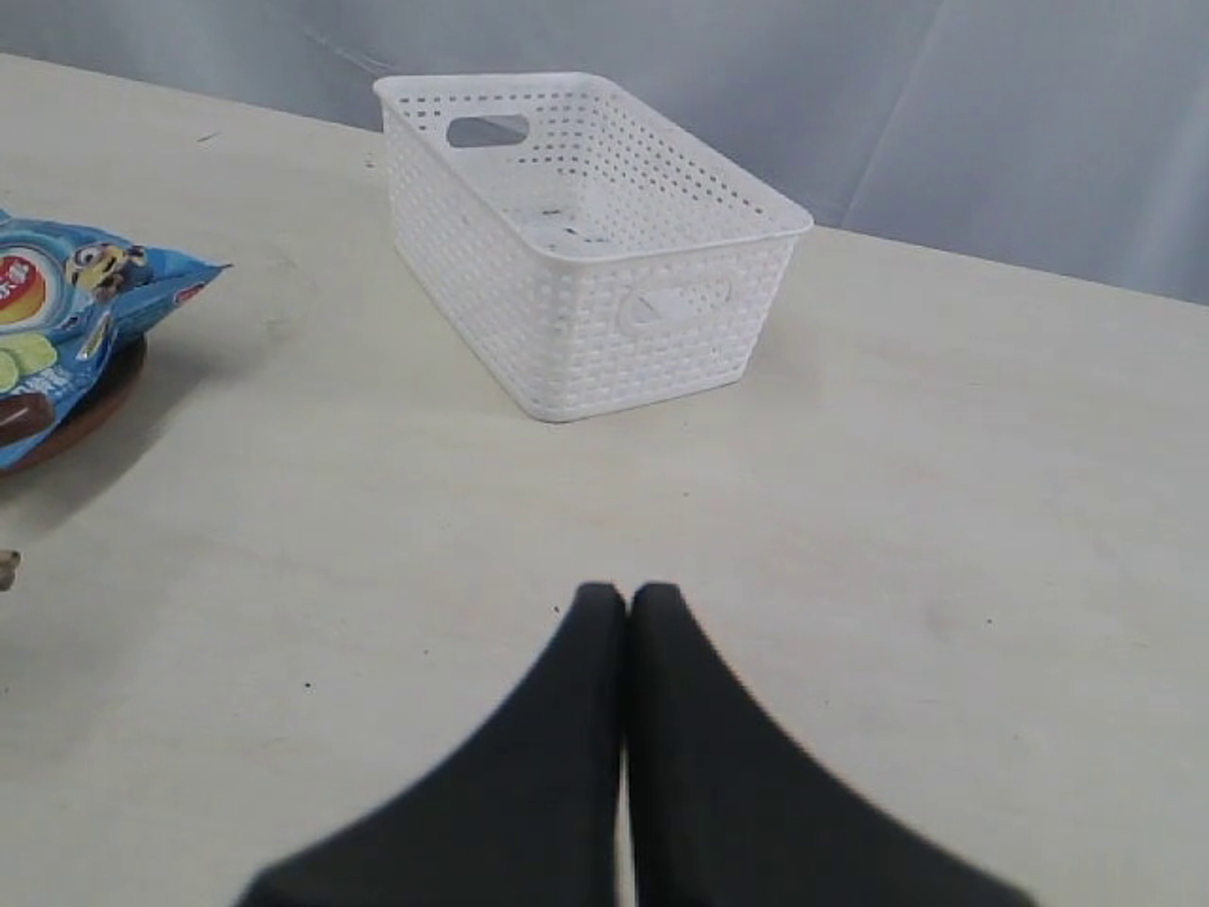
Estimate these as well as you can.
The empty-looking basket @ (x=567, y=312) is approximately 0.227 meters in width.
